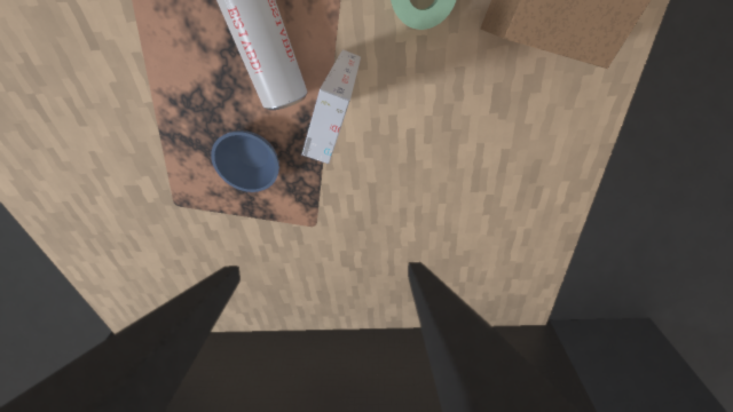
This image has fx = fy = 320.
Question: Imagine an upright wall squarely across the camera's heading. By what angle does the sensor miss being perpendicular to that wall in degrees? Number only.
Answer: 34

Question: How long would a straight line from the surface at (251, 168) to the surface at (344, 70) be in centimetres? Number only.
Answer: 22

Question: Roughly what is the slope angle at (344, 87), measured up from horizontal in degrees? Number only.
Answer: 90

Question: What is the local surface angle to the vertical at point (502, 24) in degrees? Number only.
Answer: 0

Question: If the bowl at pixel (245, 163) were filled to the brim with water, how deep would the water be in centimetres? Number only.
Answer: 3

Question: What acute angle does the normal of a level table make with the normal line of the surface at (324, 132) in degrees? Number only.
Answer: 0

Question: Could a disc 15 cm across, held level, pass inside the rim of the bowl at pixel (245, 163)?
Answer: nope

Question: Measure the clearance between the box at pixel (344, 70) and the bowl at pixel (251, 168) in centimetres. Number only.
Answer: 9

